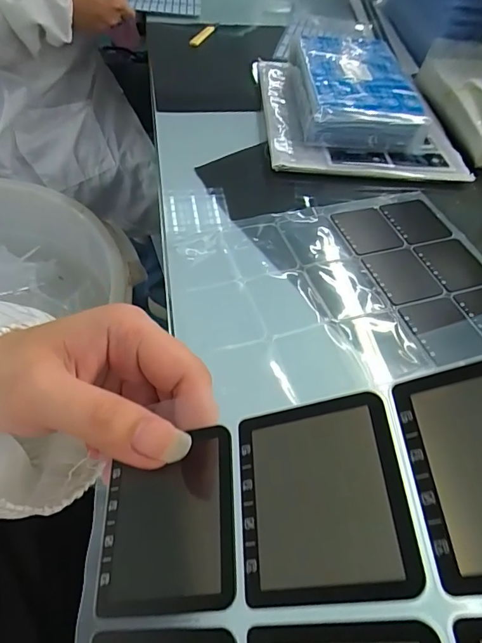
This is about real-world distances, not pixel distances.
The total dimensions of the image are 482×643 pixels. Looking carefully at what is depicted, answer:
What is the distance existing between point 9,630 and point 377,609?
11.19 inches

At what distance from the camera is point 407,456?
12.1cm

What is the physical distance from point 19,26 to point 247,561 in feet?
2.42

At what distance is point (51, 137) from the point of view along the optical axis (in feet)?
2.58

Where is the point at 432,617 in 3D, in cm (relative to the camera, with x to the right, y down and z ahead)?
(4.5, 7.0, 10.2)

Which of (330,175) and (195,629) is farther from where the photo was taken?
(330,175)

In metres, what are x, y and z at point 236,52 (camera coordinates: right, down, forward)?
(-0.010, -0.627, 1.006)

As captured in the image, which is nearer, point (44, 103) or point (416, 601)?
point (416, 601)

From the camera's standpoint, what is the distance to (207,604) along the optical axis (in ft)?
0.42

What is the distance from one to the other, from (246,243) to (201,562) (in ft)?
0.92

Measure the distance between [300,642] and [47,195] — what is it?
73.8cm

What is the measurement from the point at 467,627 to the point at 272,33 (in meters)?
1.13

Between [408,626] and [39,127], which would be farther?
[39,127]

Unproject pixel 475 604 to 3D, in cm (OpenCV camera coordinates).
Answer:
(5.4, 6.5, 9.9)

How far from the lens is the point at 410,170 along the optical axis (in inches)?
17.18

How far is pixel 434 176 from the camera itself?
0.44 m

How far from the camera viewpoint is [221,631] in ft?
0.40

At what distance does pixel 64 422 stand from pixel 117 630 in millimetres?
68

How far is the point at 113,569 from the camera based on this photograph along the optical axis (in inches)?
5.70

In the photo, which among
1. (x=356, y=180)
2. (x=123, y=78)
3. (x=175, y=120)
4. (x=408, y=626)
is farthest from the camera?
(x=123, y=78)

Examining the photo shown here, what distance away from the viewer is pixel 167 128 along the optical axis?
0.52 meters

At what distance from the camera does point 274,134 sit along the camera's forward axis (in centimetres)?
46.6

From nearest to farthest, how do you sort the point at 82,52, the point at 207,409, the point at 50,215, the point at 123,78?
1. the point at 207,409
2. the point at 50,215
3. the point at 82,52
4. the point at 123,78
